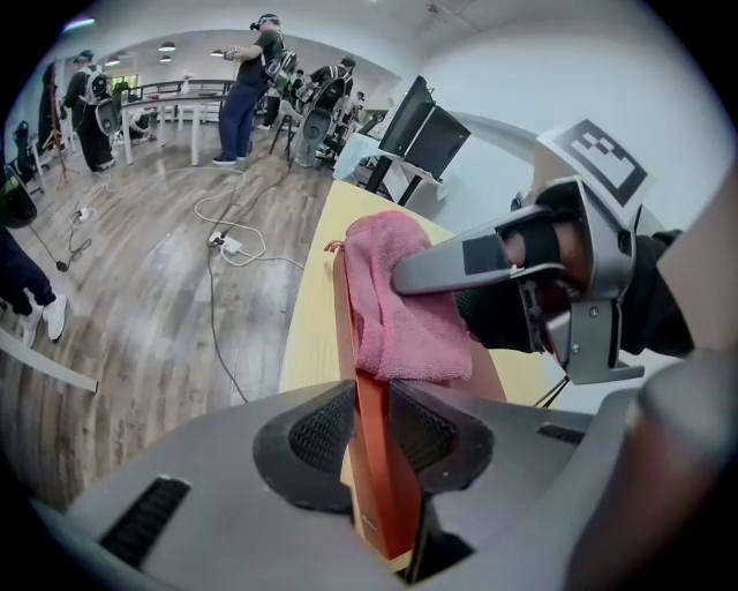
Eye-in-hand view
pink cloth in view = yes
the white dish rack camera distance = not in frame
